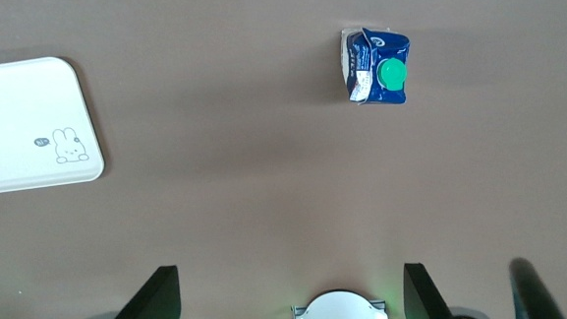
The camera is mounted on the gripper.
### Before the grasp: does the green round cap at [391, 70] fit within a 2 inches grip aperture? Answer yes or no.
Yes

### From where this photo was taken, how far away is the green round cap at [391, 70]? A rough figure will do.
The green round cap at [391, 70] has a depth from the camera of 42 centimeters.

